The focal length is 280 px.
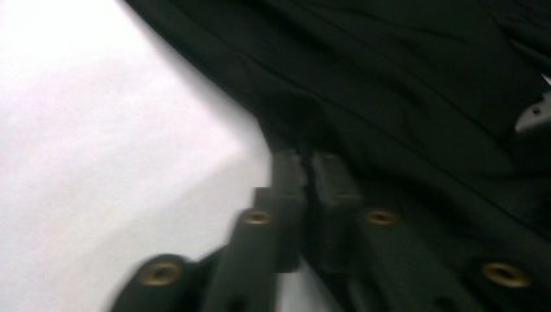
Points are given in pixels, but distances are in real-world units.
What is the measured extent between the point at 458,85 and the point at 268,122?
0.395ft

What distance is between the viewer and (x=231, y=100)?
110 mm

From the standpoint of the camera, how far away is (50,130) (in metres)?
0.10

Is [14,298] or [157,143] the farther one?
[157,143]

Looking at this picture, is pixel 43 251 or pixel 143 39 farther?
pixel 143 39

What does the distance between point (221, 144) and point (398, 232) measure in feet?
0.25

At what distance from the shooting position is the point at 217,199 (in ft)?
0.35

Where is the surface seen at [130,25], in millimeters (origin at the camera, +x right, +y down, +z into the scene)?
(-67, -61, 130)

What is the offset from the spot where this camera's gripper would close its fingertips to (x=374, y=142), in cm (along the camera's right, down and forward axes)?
(3.0, -1.3, 0.0)

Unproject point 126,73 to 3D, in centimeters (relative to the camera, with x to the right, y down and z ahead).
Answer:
(-6.4, -3.5, 12.0)

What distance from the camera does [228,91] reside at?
110 mm

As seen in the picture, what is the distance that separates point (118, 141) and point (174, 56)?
42mm

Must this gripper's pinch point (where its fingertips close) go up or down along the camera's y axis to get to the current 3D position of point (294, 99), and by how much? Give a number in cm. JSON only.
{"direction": "up", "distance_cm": 3.0}

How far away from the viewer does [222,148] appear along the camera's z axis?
0.380 ft

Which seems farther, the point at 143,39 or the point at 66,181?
the point at 143,39

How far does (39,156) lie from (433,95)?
0.18m

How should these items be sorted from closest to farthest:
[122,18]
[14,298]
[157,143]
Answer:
1. [14,298]
2. [157,143]
3. [122,18]

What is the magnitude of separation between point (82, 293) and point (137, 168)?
43 mm

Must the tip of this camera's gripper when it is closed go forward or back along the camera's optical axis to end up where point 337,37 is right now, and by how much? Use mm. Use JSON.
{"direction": "forward", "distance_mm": 33}

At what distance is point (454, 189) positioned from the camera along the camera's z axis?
10.9 cm

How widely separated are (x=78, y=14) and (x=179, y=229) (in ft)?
0.35

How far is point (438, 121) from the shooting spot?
5.45 inches

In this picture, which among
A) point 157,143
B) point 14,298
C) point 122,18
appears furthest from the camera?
point 122,18

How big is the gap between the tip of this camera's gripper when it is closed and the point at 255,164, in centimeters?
1.9

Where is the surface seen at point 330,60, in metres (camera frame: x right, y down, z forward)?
(0.027, -0.047, 0.138)

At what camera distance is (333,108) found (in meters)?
0.12

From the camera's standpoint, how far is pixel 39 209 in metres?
0.09
